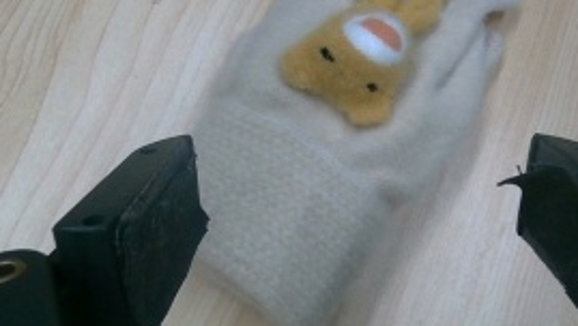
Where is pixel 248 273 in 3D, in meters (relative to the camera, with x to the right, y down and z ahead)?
(-0.012, 0.034, 0.145)

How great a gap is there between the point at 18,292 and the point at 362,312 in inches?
5.14

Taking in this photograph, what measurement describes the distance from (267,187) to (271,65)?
4.2 centimetres

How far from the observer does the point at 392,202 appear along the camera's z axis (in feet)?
0.520

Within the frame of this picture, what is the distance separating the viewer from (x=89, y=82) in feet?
0.677

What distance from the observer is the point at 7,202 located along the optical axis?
18.7 cm

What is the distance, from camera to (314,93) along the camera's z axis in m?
0.157

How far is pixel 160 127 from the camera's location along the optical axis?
199 mm

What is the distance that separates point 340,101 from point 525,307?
111mm

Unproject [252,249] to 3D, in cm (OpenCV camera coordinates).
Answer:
(-1.1, 2.7, 14.5)

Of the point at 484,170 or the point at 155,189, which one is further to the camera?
the point at 484,170

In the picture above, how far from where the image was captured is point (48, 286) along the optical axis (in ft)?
0.225

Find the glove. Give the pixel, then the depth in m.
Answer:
(325, 164), 0.151 m

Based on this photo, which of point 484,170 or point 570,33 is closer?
point 484,170

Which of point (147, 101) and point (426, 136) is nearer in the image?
point (426, 136)

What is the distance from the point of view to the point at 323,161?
151mm

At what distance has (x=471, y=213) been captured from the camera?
0.618 feet

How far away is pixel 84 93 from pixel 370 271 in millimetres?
139
